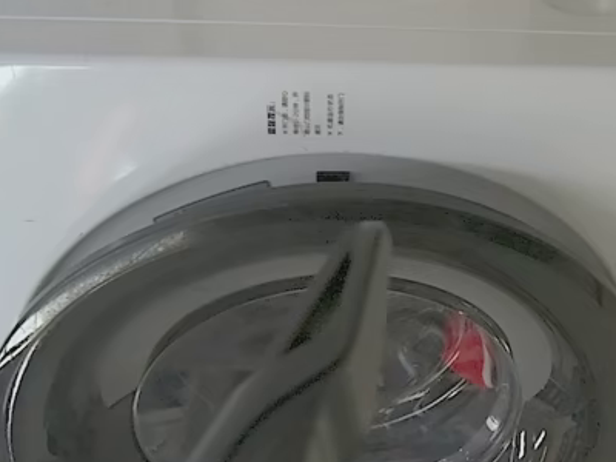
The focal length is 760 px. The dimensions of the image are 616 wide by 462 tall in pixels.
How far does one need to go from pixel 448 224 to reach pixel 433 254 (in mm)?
32

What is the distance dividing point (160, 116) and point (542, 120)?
231 millimetres

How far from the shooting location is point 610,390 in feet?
1.77

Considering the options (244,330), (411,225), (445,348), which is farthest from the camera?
(445,348)

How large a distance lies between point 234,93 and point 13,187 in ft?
0.49

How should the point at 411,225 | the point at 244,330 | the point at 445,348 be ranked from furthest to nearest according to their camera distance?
the point at 445,348
the point at 244,330
the point at 411,225

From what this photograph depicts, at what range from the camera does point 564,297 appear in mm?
479

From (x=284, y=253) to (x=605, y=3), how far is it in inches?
11.29

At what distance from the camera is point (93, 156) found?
0.49m

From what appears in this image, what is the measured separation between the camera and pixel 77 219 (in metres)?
0.52

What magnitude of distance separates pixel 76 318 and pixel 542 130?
308 millimetres

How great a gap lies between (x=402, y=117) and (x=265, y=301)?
0.16m

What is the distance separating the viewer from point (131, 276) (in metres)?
0.48

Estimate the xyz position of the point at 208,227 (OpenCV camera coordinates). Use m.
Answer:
(-0.055, -0.004, 0.460)

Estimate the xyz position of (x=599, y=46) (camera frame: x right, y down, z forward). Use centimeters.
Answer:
(18.4, -11.6, 44.8)

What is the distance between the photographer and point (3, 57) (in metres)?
0.46

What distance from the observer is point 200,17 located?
49.0cm

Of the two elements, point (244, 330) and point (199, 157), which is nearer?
point (199, 157)

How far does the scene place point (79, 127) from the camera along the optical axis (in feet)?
1.56

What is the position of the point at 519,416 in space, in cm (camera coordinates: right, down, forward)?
(17.7, 15.7, 63.6)

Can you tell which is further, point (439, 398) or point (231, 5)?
point (439, 398)

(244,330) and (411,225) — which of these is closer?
(411,225)

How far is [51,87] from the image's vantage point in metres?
0.46
